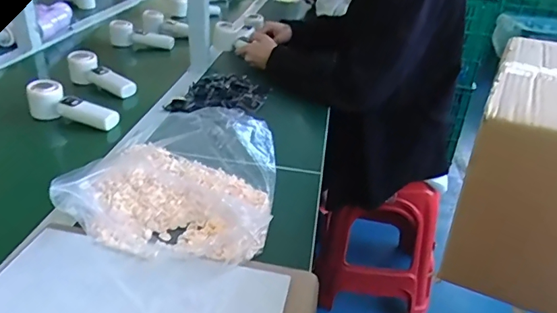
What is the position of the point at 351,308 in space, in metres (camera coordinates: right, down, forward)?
(0.225, 0.467, 1.396)

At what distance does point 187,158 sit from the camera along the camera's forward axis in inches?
27.46

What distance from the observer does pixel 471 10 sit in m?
1.936

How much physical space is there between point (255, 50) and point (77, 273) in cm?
70.3

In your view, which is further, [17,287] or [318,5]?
[318,5]

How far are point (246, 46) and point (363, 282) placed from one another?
772 millimetres

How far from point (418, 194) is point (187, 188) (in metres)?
0.783

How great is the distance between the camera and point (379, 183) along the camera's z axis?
1.177 meters

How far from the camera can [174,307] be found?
457mm

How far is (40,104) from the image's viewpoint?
79.0 cm

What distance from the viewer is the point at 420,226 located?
4.114ft

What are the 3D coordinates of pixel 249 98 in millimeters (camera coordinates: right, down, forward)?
(-60, -119, 926)

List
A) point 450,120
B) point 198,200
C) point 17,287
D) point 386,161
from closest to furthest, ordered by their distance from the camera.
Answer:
point 17,287, point 198,200, point 386,161, point 450,120

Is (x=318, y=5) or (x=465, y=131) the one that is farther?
(x=465, y=131)

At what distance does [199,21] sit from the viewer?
1.037 m

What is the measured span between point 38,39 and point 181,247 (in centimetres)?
88.1

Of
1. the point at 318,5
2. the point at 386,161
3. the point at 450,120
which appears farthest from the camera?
the point at 450,120

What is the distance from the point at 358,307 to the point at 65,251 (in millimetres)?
1070

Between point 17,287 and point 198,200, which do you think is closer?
point 17,287

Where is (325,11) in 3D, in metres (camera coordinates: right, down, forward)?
(0.164, -0.508, 1.586)

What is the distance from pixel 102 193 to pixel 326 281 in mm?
923

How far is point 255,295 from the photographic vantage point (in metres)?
0.478

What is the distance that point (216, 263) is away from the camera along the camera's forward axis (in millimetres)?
509
